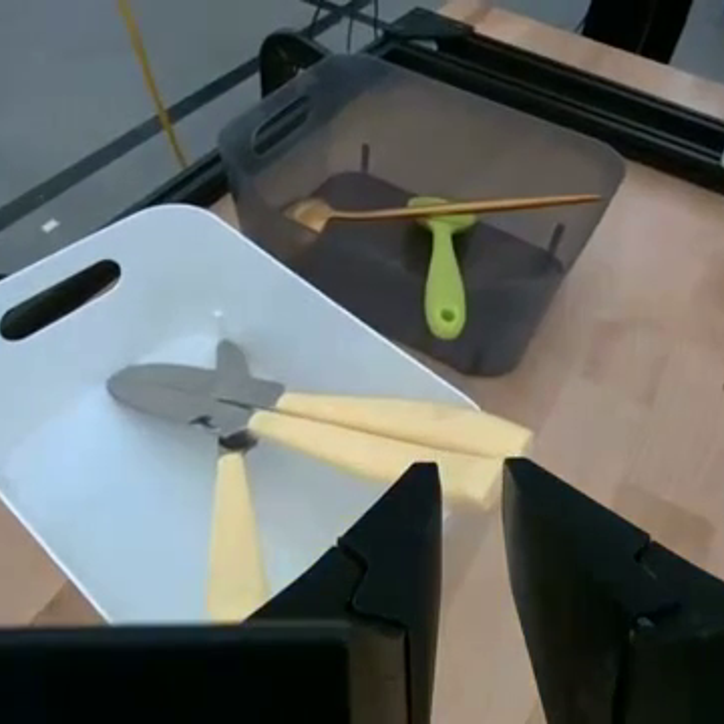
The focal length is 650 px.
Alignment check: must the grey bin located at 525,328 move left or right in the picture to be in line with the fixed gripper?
left

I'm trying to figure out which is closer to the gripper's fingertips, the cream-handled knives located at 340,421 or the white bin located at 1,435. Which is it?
the cream-handled knives

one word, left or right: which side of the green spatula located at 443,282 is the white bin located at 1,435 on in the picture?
left

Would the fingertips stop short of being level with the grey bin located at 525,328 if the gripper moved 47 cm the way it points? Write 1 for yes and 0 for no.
0

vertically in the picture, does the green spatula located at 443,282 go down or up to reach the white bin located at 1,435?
down

